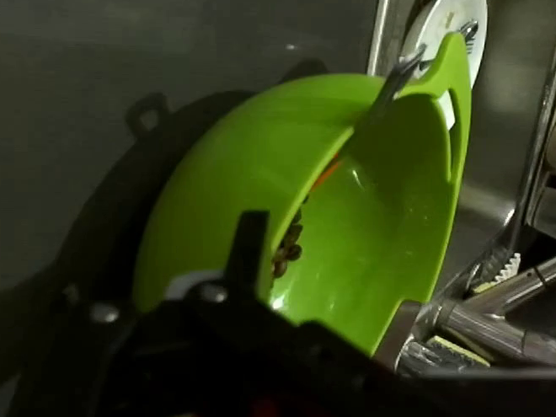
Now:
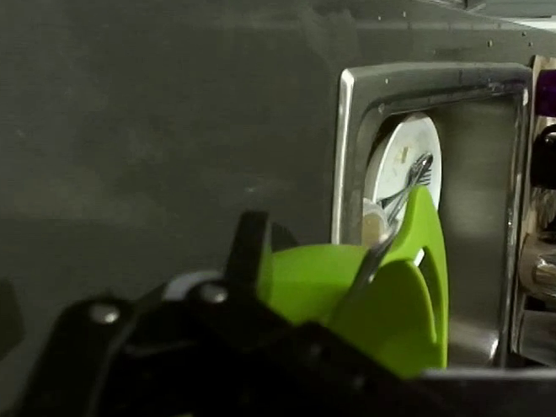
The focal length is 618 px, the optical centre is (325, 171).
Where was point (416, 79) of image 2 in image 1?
out of view
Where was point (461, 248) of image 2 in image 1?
[490, 121]
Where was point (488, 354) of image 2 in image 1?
[501, 221]
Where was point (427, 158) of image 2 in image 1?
[472, 26]
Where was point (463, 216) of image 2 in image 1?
[499, 88]
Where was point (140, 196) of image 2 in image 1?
[195, 12]
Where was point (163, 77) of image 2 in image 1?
out of view
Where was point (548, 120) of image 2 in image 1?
out of view
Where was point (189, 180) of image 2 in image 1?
[239, 4]
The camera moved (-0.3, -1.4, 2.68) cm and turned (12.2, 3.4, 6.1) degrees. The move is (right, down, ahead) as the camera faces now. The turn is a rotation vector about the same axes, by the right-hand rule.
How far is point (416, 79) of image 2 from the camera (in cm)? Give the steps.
In image 1: out of view, so can't triangulate
Depth ≈ 46.3 cm
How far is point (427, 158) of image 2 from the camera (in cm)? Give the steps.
In image 1: (472, 26)
Lens distortion: small
Without the rotation = (472, 26) rotated by (-12.2, -3.4, -6.1) degrees = (421, 149)
Disparity in y = 149 - 158 = -9 px, too small to triangulate
Depth ≈ 81.8 cm
